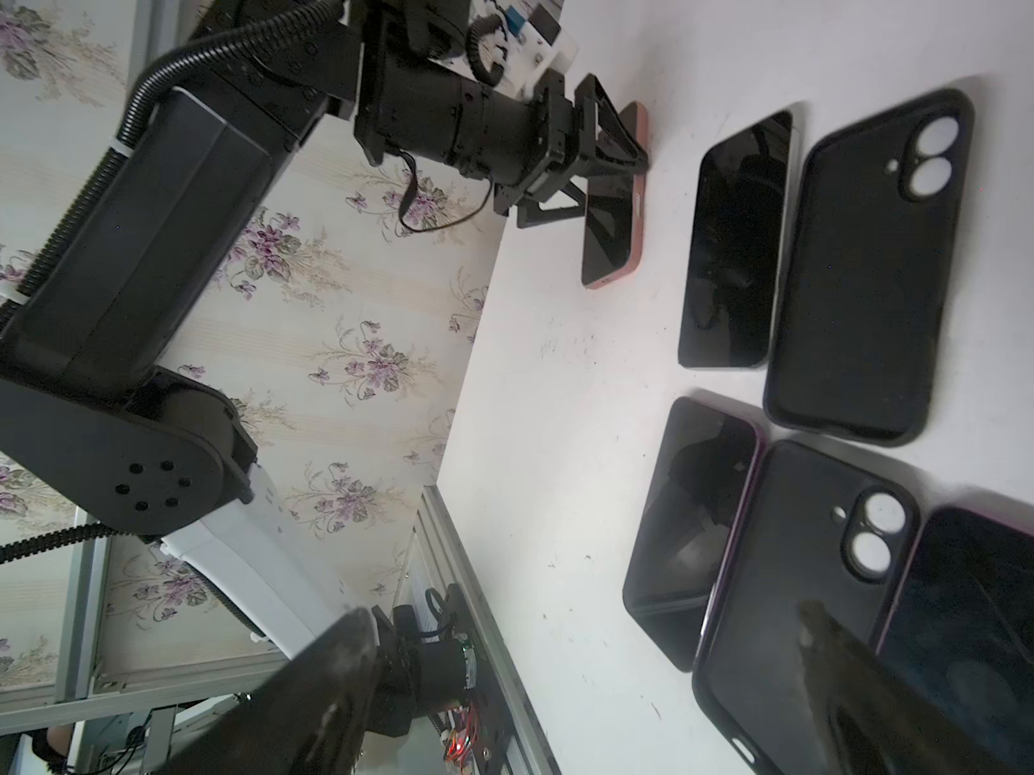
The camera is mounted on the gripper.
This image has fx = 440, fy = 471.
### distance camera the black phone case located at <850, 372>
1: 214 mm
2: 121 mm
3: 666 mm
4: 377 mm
1

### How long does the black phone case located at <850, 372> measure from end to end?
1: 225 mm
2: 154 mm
2

